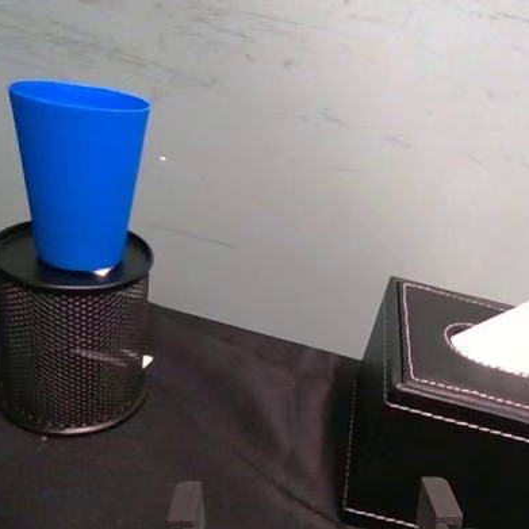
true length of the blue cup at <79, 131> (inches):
3.7
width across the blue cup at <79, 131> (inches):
2.0
